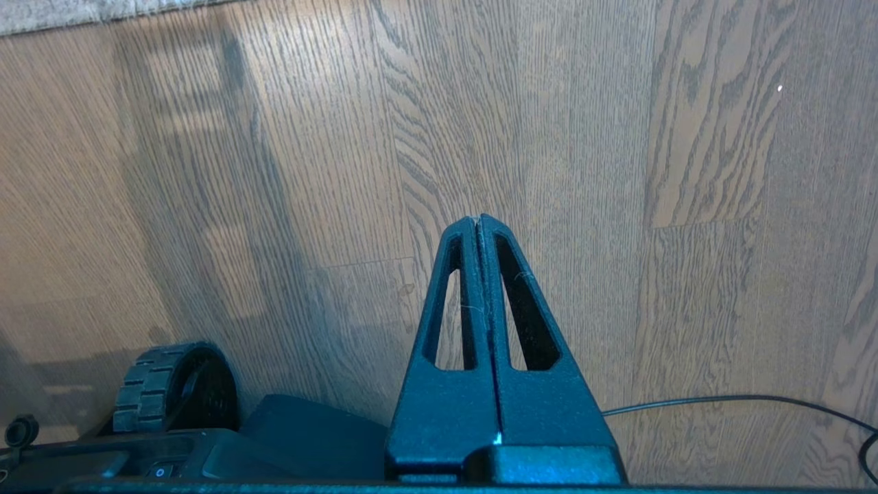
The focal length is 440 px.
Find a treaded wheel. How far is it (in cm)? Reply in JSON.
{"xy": [178, 372], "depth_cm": 46.4}
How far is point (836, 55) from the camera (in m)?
0.408
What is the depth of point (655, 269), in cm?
49.3
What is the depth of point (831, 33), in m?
0.400
